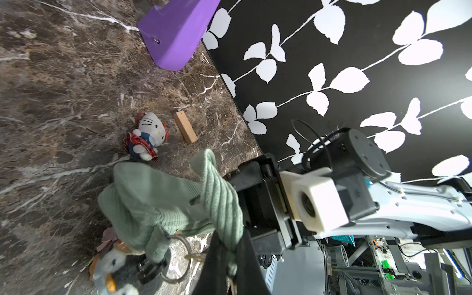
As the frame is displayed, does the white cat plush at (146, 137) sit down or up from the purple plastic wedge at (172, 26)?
down
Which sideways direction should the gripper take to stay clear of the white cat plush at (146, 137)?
right
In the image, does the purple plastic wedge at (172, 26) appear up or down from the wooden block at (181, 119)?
up
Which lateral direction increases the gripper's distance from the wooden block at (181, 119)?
right
